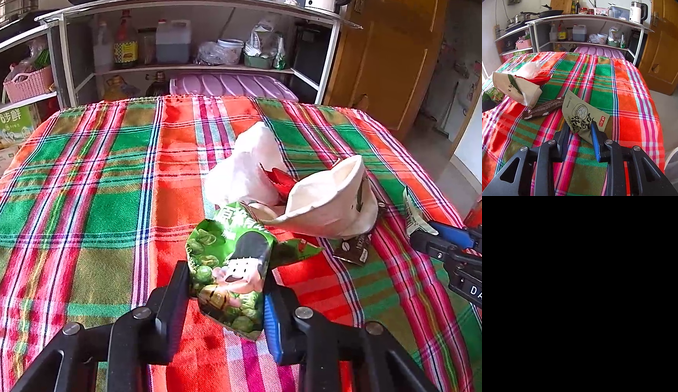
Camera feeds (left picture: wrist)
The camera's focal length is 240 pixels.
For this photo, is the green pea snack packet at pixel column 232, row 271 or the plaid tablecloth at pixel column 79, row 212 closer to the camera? green pea snack packet
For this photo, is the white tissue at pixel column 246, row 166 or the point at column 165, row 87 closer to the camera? white tissue at pixel column 246, row 166
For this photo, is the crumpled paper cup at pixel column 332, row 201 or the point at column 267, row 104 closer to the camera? crumpled paper cup at pixel column 332, row 201
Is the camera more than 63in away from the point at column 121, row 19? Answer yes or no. No.
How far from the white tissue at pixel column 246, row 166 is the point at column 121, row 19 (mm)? 1074
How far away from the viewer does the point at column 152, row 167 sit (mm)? 210
